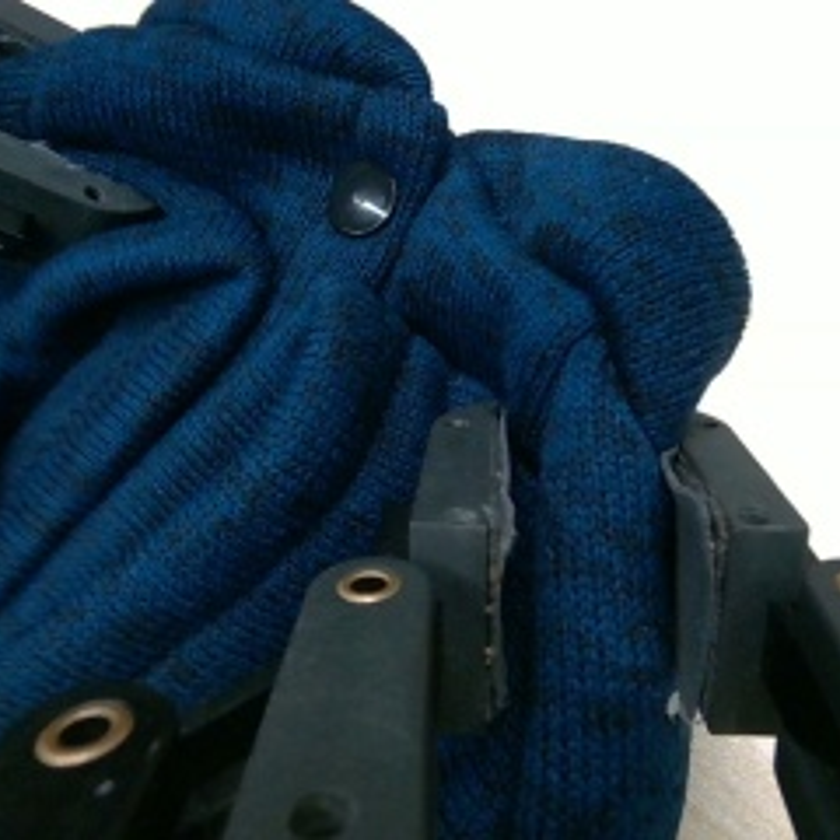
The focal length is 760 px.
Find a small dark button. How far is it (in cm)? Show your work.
Position in the image: (362, 201)
Endpoints: (362, 162), (362, 236)
Size in the image = 236 − 162 = 74 px
Physical size ≈ 1.1 cm
Depth = focal length × physical size ÷ size in the image = 760 × 1.1 ÷ 74 = 11.3 cm
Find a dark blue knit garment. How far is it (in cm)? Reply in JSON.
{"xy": [92, 439], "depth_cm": 10.4}
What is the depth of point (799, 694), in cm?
7.1
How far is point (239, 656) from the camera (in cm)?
9.7
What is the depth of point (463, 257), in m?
0.10
